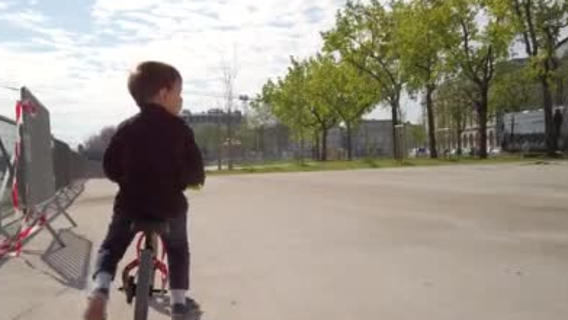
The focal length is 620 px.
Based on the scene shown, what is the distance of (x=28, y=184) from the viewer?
7.24 metres

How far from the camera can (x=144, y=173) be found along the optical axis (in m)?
3.74

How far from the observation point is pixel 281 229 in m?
8.71

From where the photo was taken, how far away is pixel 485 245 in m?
6.67

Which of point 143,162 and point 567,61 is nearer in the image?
point 143,162

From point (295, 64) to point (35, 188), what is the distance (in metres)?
52.1

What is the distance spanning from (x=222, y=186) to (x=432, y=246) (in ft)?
53.6

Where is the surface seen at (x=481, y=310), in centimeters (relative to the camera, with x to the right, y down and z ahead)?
(126, 96, 400)

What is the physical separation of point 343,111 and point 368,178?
100 feet

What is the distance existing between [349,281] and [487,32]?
119ft

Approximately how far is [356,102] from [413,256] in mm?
45900

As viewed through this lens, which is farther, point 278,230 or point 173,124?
point 278,230

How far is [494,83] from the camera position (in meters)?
46.2

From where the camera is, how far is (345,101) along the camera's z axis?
52762mm

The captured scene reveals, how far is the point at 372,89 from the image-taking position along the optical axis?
151ft

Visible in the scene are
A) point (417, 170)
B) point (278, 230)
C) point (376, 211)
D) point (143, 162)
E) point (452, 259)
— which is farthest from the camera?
point (417, 170)

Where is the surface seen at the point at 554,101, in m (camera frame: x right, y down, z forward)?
(27.65, -5.97, 65.68)

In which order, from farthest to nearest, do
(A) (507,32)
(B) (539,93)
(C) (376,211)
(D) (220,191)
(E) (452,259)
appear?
(B) (539,93) → (A) (507,32) → (D) (220,191) → (C) (376,211) → (E) (452,259)

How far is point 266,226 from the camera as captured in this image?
9.16 meters

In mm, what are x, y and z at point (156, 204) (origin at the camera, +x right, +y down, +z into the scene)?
(-781, 270, 3706)

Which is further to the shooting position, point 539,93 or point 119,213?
point 539,93

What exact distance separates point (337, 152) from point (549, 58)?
39.4 metres

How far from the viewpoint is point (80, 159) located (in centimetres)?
3750
